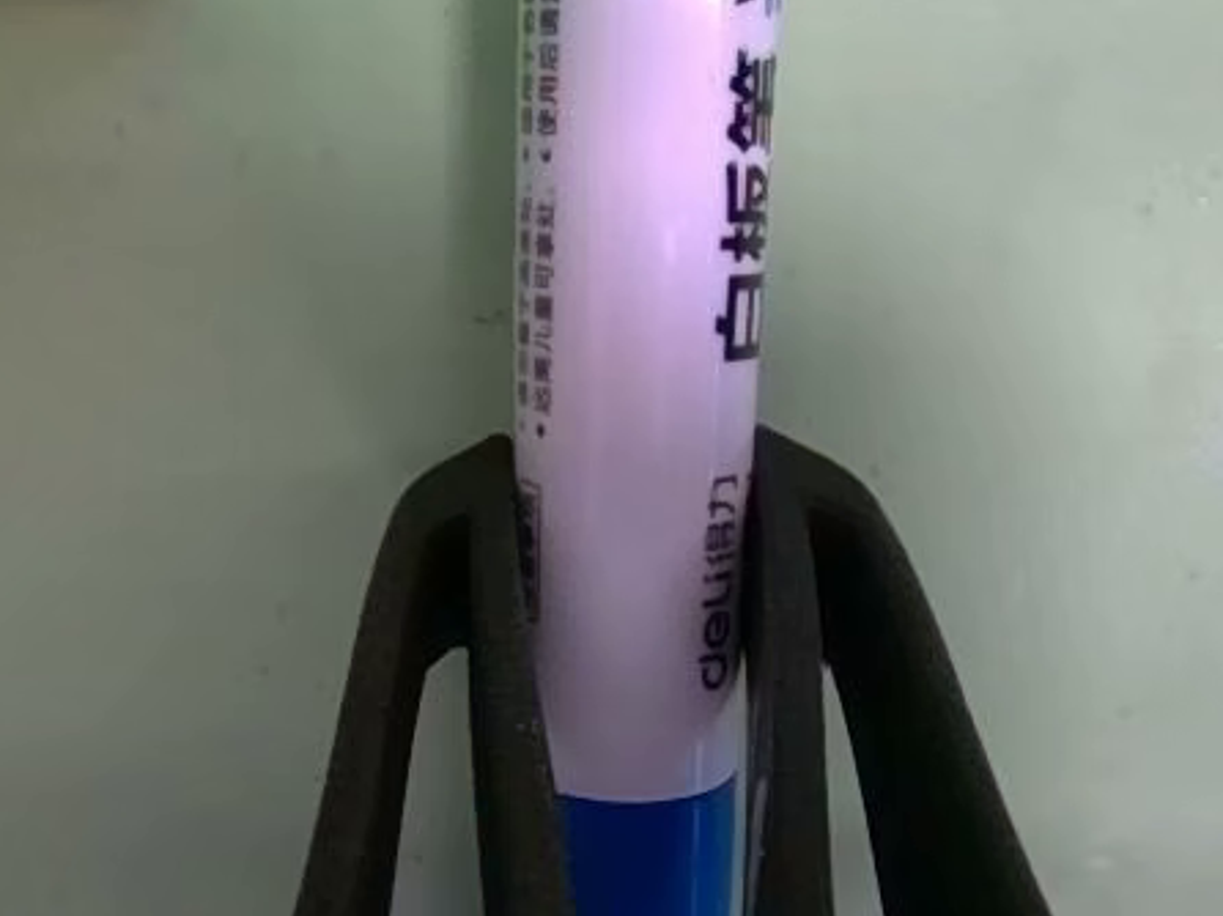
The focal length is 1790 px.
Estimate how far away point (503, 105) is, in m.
0.12
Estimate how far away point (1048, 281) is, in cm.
12.3
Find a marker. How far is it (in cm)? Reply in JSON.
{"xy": [645, 270], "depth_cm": 10.3}
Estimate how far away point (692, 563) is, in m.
0.11
